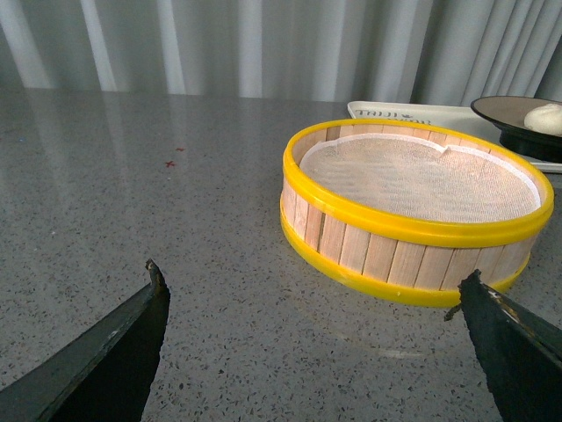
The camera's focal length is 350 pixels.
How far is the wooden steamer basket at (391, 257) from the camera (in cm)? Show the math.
True size ≈ 18.0 cm
Opposite edges: (283, 187), (535, 238)
Apparent size = sqrt((535 - 283)^2 + (238 - 187)^2) = 257 px
Depth = focal length * true size / apparent size = 350 * 18.0 / 257 = 24.5 cm
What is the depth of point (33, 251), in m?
0.271
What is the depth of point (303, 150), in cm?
33.5
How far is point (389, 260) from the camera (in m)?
0.225
